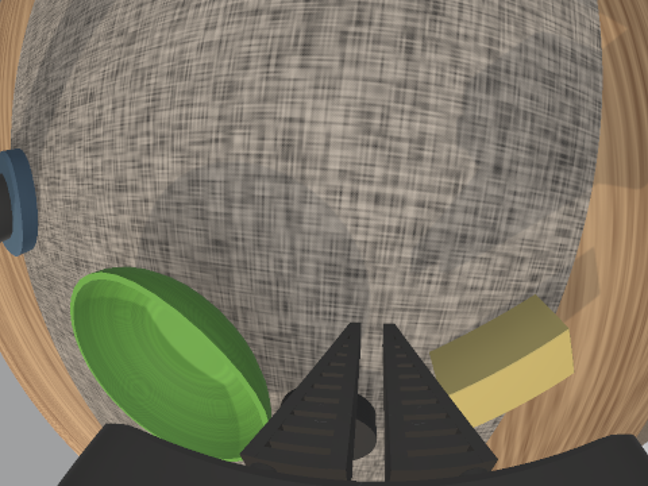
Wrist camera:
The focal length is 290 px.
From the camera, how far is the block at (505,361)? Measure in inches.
around 3.7 in

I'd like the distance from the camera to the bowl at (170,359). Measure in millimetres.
around 155 mm

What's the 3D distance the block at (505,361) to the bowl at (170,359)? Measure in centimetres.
around 18.5 cm

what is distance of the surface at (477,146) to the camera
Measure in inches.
around 3.8 in

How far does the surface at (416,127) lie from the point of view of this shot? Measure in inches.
around 3.9 in

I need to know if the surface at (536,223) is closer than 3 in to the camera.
no

